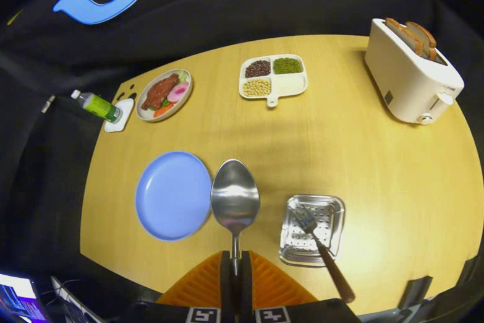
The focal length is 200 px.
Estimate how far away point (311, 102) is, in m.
0.371
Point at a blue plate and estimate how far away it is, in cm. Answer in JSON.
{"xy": [174, 187], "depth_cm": 42.2}
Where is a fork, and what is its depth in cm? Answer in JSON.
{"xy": [300, 212], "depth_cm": 30.1}
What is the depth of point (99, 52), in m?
0.508
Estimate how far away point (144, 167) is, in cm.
48.5
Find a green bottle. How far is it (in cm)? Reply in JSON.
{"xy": [94, 104], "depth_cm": 48.7}
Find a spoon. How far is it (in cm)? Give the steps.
Position in the image: (234, 187)
Opposite edges: (219, 223), (258, 210)
Apparent size = √((258 - 219)² + (223 - 210)²) = 41 px
True size ≈ 2.9 cm
Distance from the camera = focal length · true size / apparent size = 200 · 2.9 / 41 = 14.1 cm
